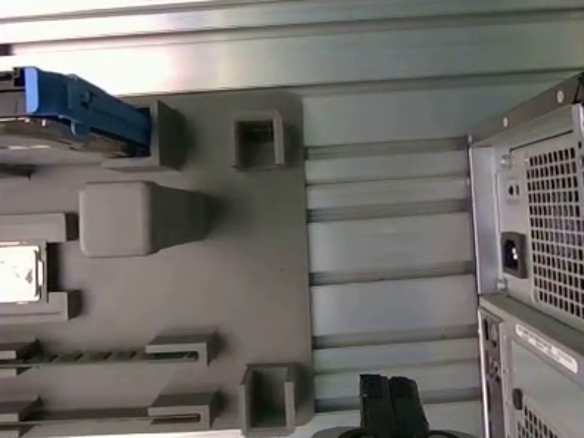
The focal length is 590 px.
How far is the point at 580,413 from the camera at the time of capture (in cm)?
21.8

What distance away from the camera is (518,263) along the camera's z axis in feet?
1.025

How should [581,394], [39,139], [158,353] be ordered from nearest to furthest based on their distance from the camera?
[581,394] → [39,139] → [158,353]

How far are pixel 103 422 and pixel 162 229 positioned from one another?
0.580ft

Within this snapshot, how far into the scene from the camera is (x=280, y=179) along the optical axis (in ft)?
1.202

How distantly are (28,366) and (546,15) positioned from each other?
38.3cm

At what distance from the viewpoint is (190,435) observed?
0.379 metres

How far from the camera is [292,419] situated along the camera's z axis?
33.1cm

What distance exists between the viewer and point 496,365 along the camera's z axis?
330 millimetres

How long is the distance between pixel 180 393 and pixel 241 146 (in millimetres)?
158

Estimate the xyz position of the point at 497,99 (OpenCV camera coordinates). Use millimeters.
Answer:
(131, -76, 360)

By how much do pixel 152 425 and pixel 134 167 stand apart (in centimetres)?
15.0

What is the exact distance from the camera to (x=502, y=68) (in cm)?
36.0

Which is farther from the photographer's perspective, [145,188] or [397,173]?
[397,173]

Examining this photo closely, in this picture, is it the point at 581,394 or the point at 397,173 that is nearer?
the point at 581,394

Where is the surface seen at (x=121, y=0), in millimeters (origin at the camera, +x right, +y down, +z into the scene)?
(-109, -141, 375)

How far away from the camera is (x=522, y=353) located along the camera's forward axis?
0.283 metres

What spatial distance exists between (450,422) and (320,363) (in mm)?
90

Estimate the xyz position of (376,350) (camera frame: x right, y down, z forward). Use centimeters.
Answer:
(5.4, 8.2, 37.0)

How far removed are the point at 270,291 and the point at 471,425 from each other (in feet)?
0.499

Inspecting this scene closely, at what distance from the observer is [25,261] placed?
14.29 inches

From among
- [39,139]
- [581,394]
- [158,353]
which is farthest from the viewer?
[158,353]

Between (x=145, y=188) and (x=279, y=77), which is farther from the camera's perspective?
(x=279, y=77)
